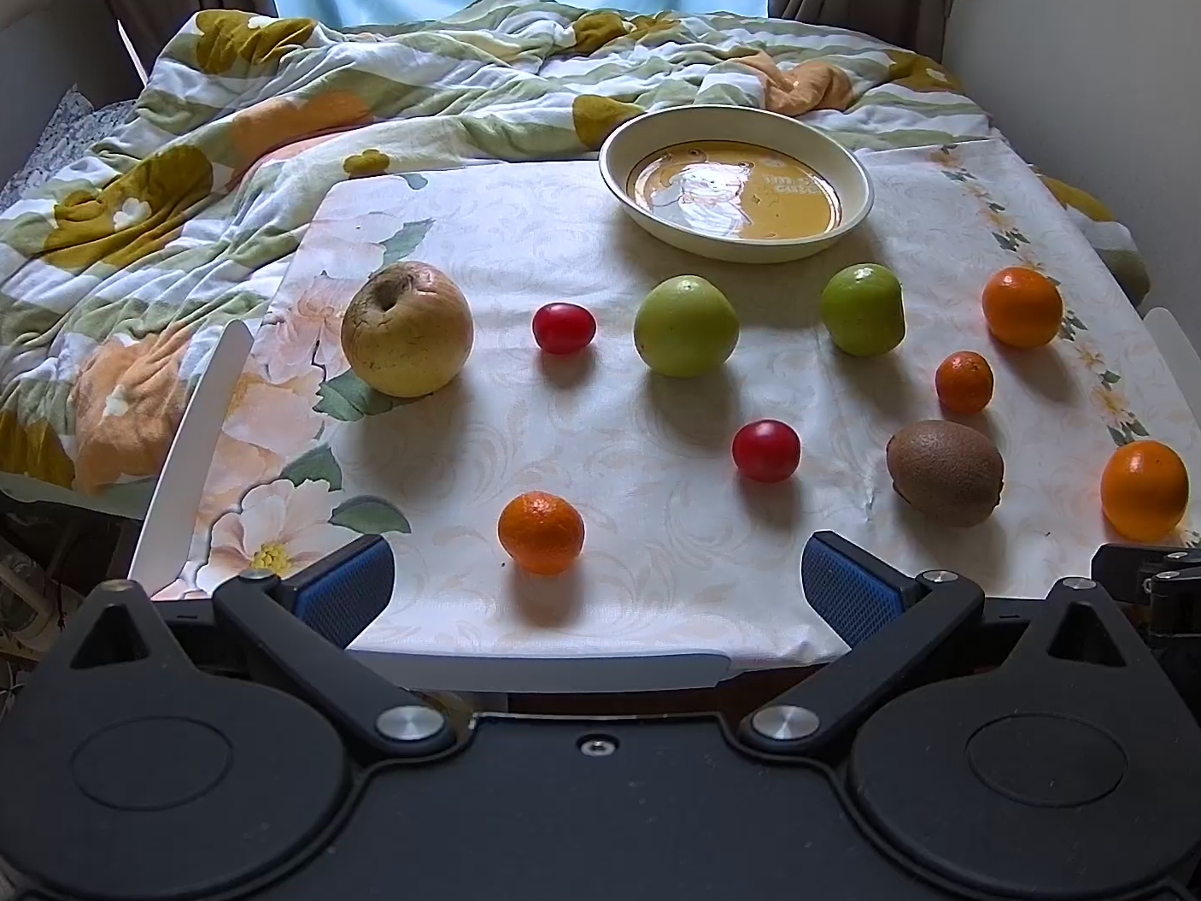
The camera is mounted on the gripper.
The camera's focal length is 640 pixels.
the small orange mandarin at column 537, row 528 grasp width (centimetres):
3.7
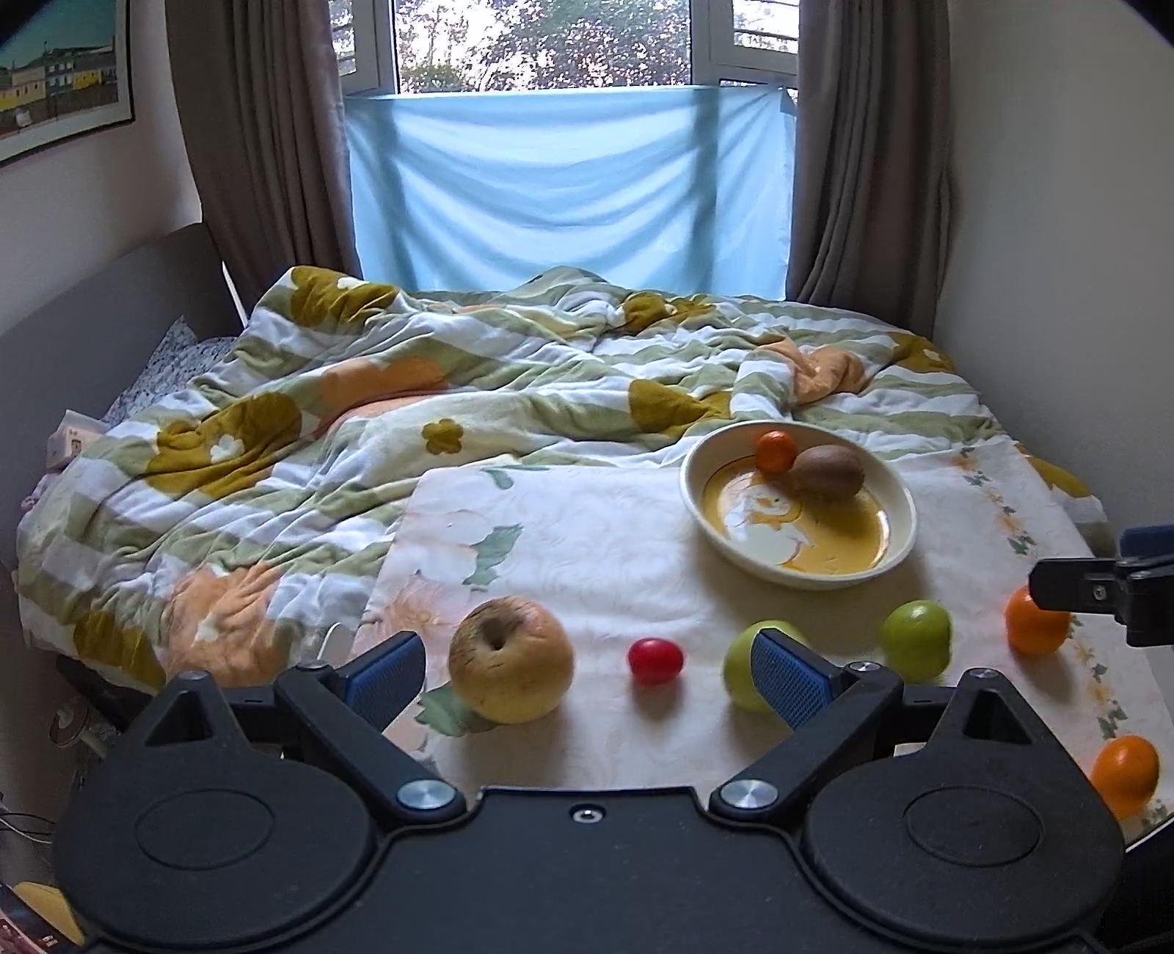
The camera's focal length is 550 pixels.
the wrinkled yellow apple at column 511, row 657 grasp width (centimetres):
7.0
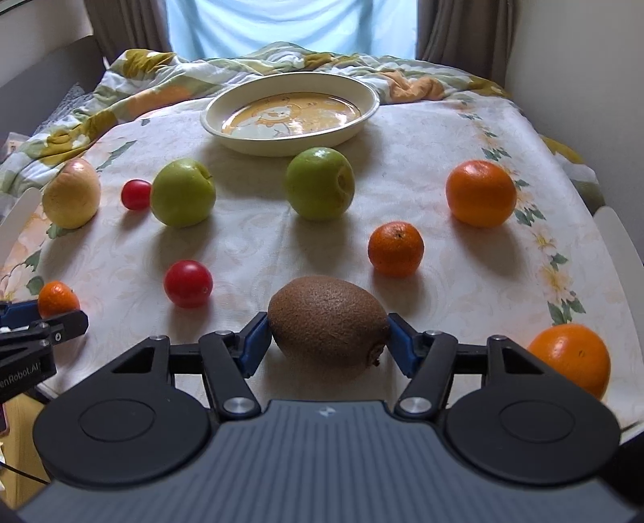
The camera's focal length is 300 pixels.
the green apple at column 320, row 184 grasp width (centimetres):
4.8
